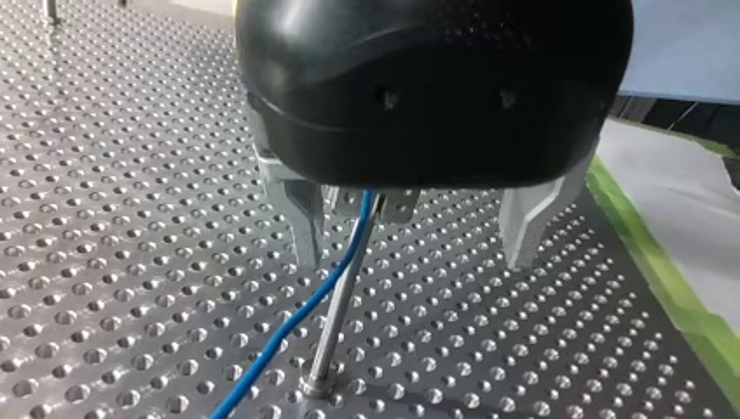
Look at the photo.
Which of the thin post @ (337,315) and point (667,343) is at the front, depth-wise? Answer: the thin post @ (337,315)
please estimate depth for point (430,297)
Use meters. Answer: 0.330 m
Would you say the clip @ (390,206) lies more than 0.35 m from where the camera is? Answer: no
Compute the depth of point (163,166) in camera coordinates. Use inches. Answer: 14.7 in
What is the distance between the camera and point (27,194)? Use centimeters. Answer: 31.2 cm
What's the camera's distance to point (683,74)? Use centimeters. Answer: 80.5 cm
